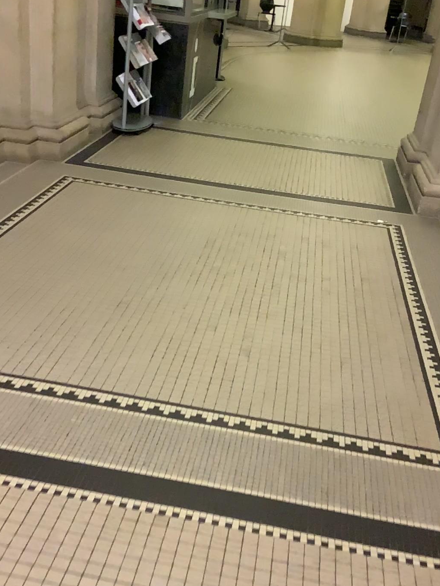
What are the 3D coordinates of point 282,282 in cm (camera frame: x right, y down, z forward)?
(33, -6, 367)

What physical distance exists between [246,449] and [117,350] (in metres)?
0.78

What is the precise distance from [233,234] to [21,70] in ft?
6.90

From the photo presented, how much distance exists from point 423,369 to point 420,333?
1.16ft

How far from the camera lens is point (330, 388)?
2746mm

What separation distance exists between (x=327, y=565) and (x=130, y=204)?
311 cm

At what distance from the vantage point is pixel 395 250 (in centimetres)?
437

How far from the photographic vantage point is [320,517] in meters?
2.06

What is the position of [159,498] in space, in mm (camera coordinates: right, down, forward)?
(-184, 627, 2062)

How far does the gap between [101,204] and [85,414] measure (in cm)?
233

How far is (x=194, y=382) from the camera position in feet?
8.78

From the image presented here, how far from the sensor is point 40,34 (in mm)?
4940

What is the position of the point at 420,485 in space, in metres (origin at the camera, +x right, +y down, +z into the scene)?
(0.67, 0.64, 2.26)

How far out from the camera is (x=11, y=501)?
196cm

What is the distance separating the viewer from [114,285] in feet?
11.1

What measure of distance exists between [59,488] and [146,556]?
0.37 metres

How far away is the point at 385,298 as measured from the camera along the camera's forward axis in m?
3.64

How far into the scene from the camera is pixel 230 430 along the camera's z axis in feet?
7.95
